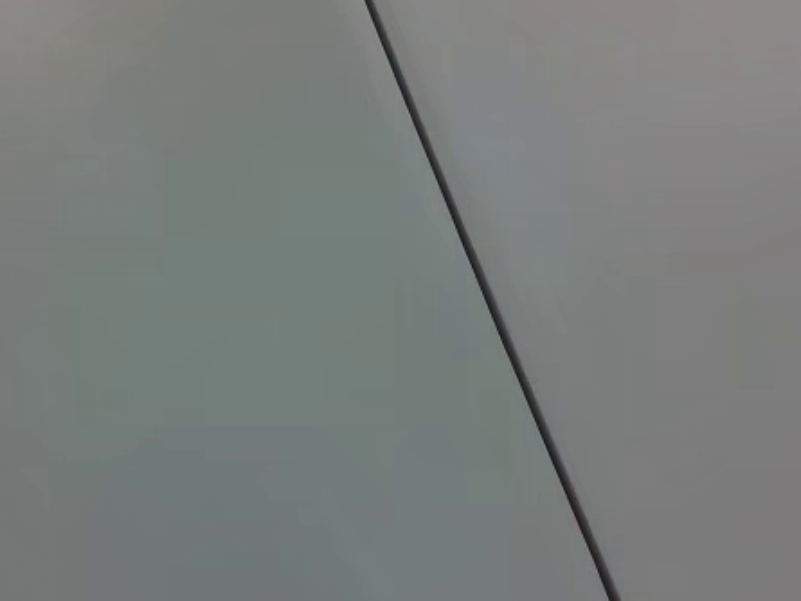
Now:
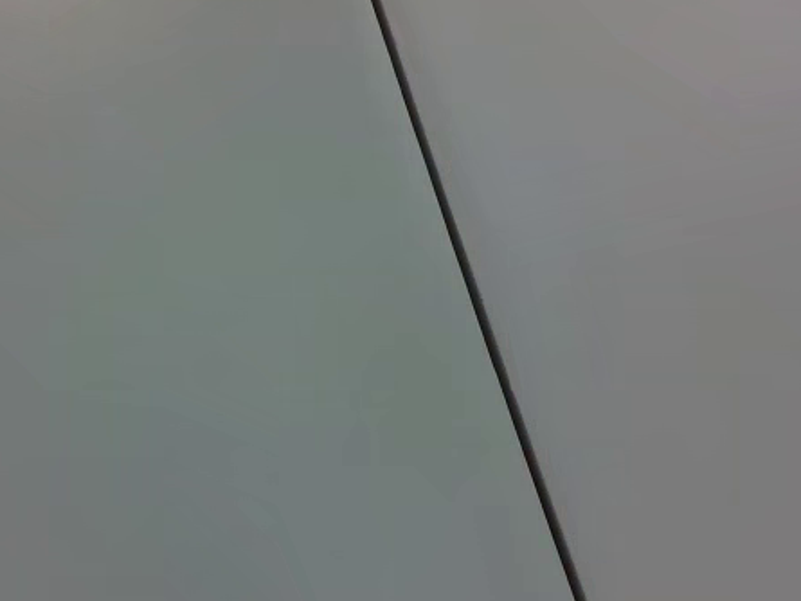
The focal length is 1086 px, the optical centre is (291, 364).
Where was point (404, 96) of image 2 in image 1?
[416, 126]
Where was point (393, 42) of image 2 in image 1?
[403, 79]
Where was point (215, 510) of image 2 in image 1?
[274, 487]
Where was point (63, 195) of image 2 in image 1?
[121, 219]
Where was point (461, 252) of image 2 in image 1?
[475, 260]
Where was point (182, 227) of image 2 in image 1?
[228, 244]
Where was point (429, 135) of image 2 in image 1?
[440, 160]
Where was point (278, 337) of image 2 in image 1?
[319, 337]
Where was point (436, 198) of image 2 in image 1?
[450, 214]
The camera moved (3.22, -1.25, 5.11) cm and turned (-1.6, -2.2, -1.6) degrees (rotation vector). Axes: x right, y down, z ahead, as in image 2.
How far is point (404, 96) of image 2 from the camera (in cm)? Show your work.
Same point in image 1: (416, 126)
Lens distortion: small
With the camera's turn undone = (416, 126) rotated by (1.6, 2.2, 1.6) degrees = (467, 97)
Shift in x = 467 - 404 = 63 px
Pixels from centre = 467 - 291 = 176 px
Depth = (focal length * move right - pixels from centre * move ahead) / shift = (1086 * 3.22 - 176 * 5.11) / 63 = (3496.92 - 899.36) / 63 = 2597.56 / 63 = 41.2 cm
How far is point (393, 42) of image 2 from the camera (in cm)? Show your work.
Same point in image 1: (403, 79)
Lens distortion: small
With the camera's turn undone = (403, 79) rotated by (1.6, 2.2, 1.6) degrees = (455, 49)
Shift in x = 455 - 393 = 62 px
Pixels from centre = 455 - 291 = 164 px
Depth = (focal length * move right - pixels from centre * move ahead) / shift = (1086 * 3.22 - 164 * 5.11) / 62 = (3496.92 - 838.04) / 62 = 2658.88 / 62 = 42.9 cm
